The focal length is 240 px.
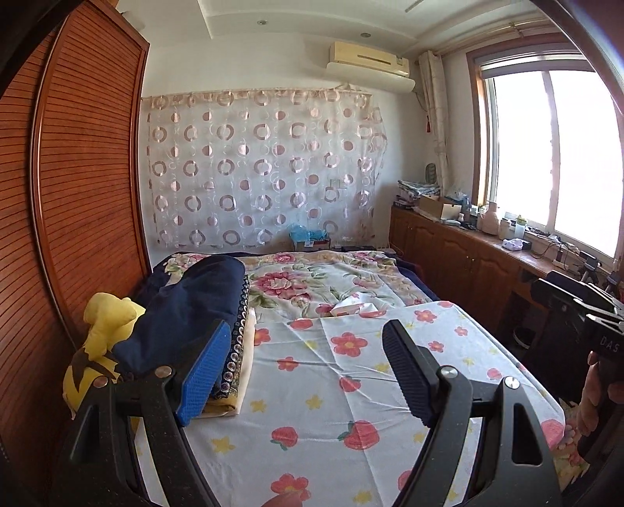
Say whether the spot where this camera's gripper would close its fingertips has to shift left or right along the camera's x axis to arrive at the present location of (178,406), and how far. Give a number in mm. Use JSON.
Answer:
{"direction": "left", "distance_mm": 40}

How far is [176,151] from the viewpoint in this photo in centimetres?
168.1

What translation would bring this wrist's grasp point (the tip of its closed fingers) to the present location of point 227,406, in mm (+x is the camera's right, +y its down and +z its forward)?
(-101, 152, 127)

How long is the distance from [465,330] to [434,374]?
485 mm

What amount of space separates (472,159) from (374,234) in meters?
1.212

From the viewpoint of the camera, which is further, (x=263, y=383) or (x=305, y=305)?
(x=305, y=305)

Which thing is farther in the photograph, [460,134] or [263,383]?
[460,134]

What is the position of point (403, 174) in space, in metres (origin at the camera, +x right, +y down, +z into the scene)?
(0.967, -0.874, 2.144)

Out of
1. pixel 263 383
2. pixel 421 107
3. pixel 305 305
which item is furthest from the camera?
pixel 421 107

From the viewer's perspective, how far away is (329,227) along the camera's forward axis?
2.193m

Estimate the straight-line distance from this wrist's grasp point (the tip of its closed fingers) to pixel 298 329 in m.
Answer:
0.346

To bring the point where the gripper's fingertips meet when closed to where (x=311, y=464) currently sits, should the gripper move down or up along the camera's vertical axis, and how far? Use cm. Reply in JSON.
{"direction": "down", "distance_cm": 20.4}

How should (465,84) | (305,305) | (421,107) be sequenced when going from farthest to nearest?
(421,107), (465,84), (305,305)

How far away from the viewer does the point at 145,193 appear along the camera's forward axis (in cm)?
174.6

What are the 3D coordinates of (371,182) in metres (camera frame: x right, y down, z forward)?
(0.609, -0.735, 2.093)

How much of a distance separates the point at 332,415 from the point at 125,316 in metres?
0.512

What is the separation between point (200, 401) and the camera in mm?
72

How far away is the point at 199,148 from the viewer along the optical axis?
5.648 ft

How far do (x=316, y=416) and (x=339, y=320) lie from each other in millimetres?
235

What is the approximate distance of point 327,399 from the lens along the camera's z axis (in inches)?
12.12

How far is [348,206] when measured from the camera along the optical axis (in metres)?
2.145

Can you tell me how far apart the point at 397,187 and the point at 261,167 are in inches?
51.55

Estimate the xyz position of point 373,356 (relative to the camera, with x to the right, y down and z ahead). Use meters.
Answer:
(0.119, 0.166, 0.390)

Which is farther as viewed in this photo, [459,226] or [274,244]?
[274,244]

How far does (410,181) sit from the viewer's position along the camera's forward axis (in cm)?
217.8

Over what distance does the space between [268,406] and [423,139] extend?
8.549 feet

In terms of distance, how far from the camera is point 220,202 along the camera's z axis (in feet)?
6.346
